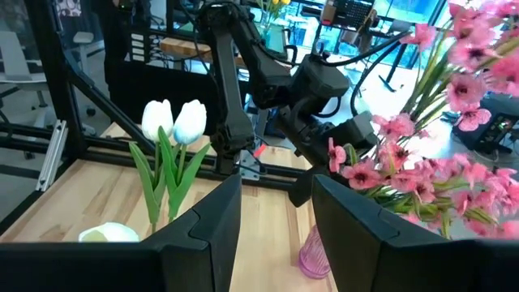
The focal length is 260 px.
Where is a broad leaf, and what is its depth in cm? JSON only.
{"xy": [141, 163], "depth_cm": 29.6}
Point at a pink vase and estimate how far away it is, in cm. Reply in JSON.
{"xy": [314, 266], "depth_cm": 45.8}
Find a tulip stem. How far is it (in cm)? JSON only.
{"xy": [184, 146], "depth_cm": 30.8}
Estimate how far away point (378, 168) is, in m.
0.26
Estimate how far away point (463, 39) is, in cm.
22.8
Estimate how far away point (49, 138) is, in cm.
69.0
